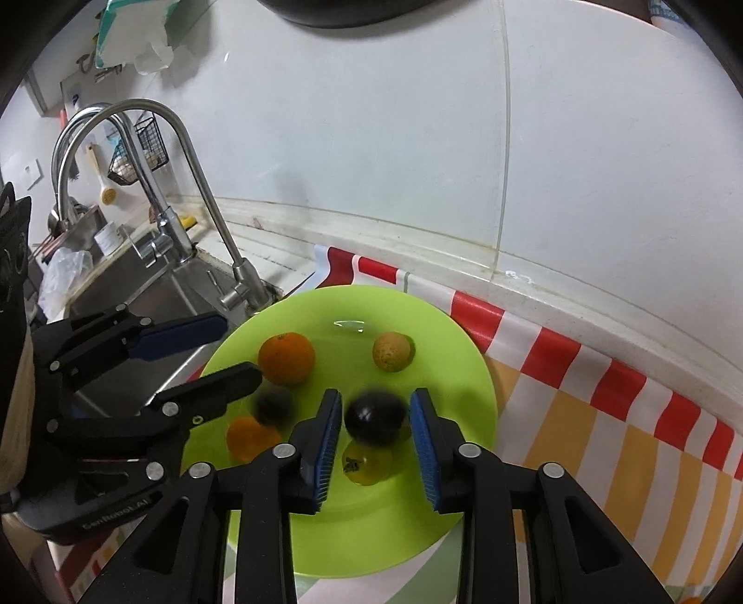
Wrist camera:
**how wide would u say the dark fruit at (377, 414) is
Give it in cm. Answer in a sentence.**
From the image, the width of the dark fruit at (377, 414) is estimated at 2.5 centimeters.

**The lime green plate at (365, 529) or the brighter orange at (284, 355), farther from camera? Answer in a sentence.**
Of the pair the lime green plate at (365, 529) and the brighter orange at (284, 355), the one farther out is the brighter orange.

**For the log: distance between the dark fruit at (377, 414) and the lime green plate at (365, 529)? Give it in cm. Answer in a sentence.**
The vector from the dark fruit at (377, 414) to the lime green plate at (365, 529) has a length of 7.3 centimeters.

